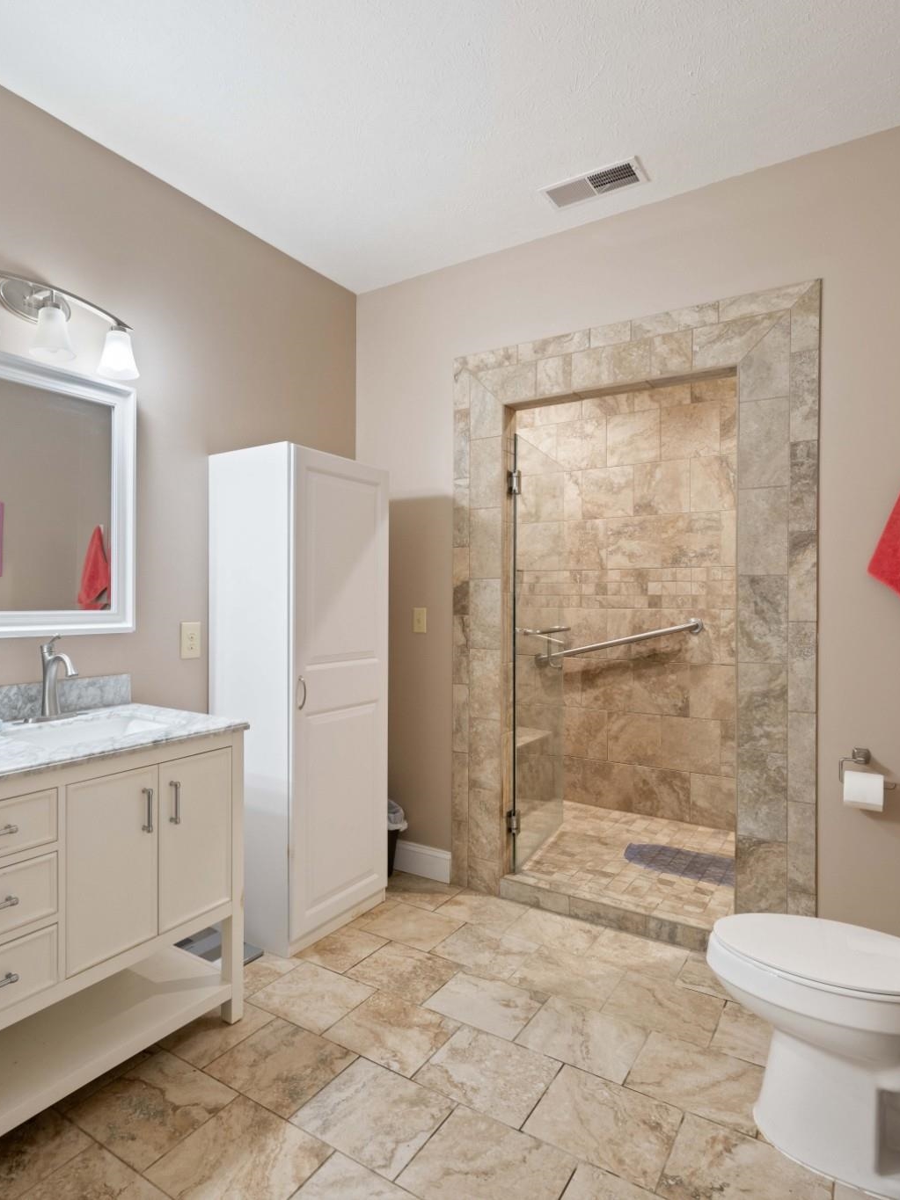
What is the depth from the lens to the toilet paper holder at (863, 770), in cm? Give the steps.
Opposite edges: (840, 780), (892, 780)
Real size across the line of sight ~ 15.8 cm
Apparent size = 892 - 840 = 52 px
Focal length ~ 740 px
Distance from the camera = focal length * real size / apparent size = 740 * 15.8 / 52 = 224.8 cm
